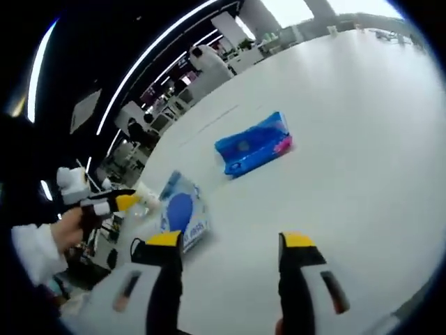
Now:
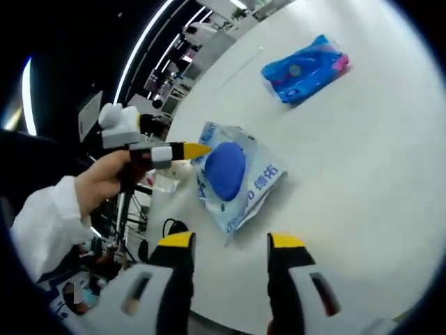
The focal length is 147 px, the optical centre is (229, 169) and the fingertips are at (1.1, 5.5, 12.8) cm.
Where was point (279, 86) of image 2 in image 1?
[228, 158]
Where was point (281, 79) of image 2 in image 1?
[231, 152]
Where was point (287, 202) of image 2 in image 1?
[208, 248]
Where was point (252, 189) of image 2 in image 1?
[188, 234]
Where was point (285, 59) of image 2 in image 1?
[238, 135]
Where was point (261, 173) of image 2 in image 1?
[194, 226]
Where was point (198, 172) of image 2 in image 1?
[163, 207]
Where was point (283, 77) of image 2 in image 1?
[233, 151]
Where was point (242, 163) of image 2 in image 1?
[189, 213]
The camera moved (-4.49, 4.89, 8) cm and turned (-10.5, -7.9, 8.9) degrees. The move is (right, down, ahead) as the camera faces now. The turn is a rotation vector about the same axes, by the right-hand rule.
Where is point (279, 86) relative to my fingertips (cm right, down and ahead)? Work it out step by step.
In image 1: (228, 158)
Lens distortion: too large to triangulate
Estimated depth ~ 17.8 cm
Right of the camera ~ 7.3 cm
Down from the camera ~ -12.0 cm
From the fingertips = (right, down, depth) - fingertips = (7.3, -12.0, 17.8) - (1.1, 5.5, 12.8) = (6.2, -17.5, 5.0) cm
Would the fingertips close on that exact spot? no
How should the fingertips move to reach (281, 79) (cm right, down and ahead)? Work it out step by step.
In image 1: (231, 152)
Lens distortion: too large to triangulate
Estimated depth ~ 17.2 cm
Right of the camera ~ 7.6 cm
Down from the camera ~ -13.0 cm
From the fingertips = (right, down, depth) - fingertips = (7.6, -13.0, 17.2) - (1.1, 5.5, 12.8) = (6.5, -18.5, 4.4) cm
Would the fingertips close on that exact spot? no
